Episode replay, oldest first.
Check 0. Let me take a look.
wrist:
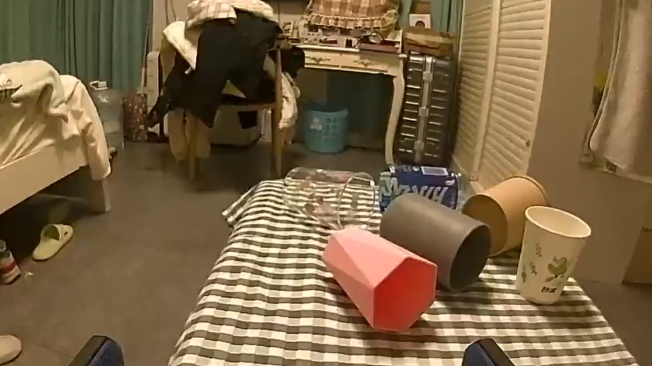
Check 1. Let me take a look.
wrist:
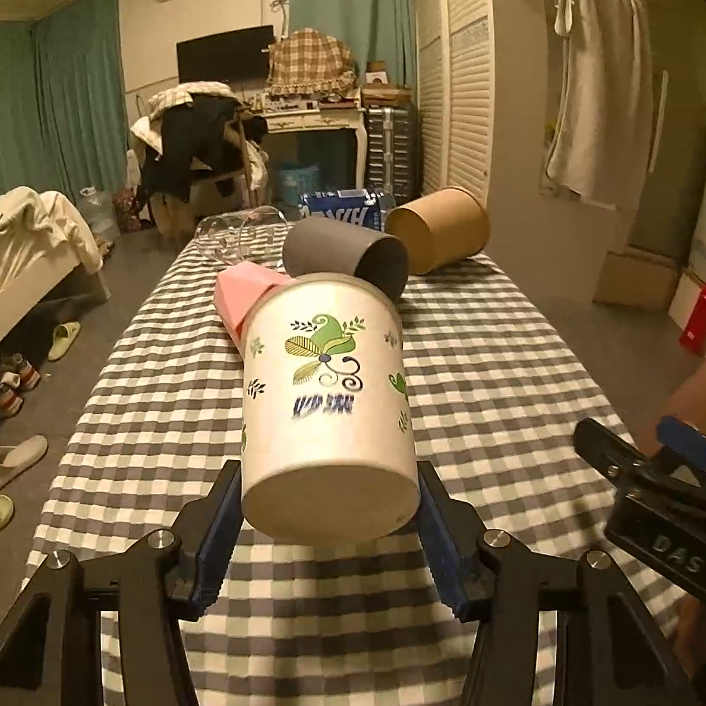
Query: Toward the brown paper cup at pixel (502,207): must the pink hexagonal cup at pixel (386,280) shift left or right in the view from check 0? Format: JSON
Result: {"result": "right"}
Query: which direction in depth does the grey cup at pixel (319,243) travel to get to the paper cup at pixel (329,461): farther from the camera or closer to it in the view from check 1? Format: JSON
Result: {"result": "closer"}
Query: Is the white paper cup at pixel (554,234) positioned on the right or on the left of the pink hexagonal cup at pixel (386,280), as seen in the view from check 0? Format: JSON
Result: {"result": "right"}
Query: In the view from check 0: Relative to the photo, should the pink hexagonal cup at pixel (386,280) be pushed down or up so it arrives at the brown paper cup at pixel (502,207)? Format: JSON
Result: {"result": "up"}
